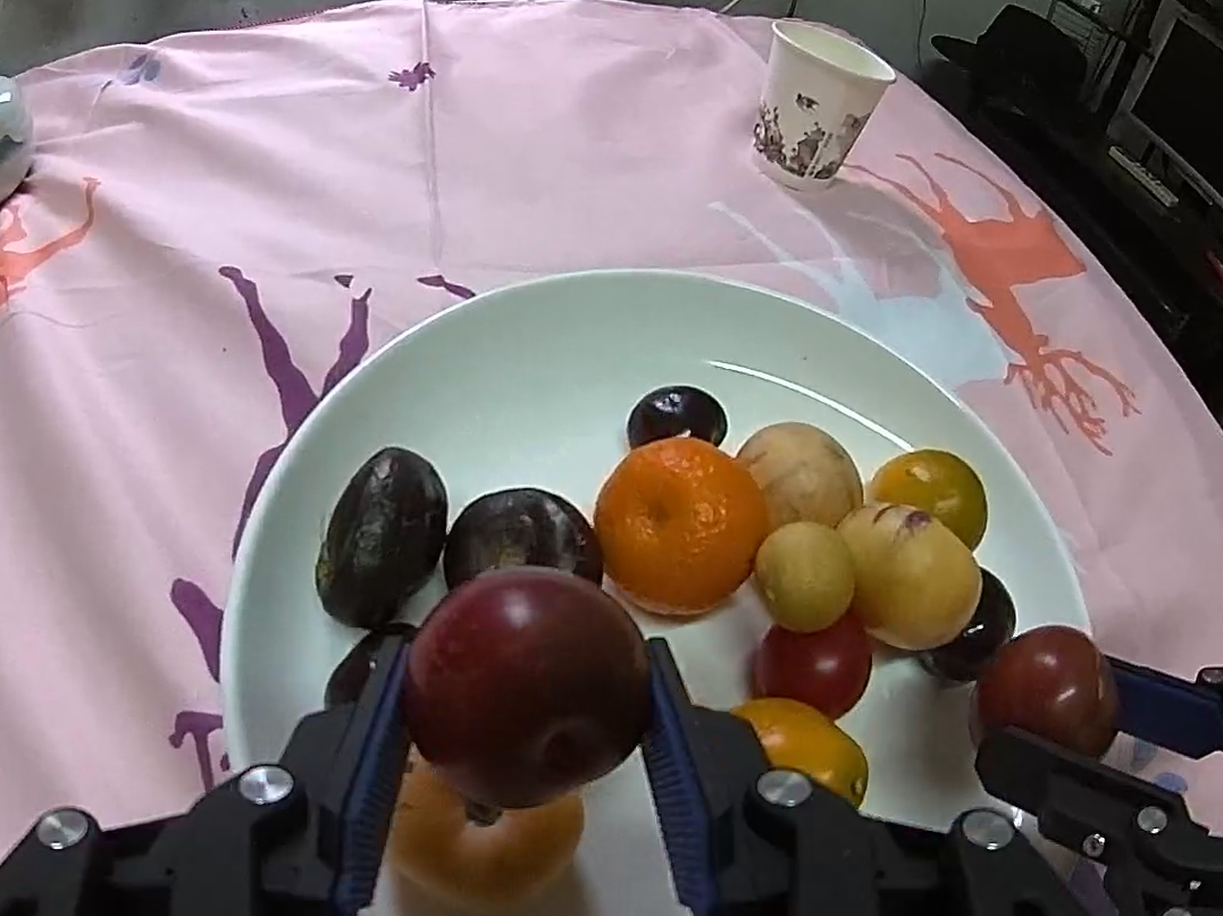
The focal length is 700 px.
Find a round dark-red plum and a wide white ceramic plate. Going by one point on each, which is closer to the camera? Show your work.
Round dark-red plum: at (526, 688), depth ~ 9.4 cm
Wide white ceramic plate: at (524, 325), depth ~ 22.7 cm
Compare the depths: 9.4 < 22.7
Answer: round dark-red plum
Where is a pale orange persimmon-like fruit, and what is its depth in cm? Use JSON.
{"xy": [489, 843], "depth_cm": 13.1}
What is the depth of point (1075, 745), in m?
0.10
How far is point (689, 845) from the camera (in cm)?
7.9
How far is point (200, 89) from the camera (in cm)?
37.8
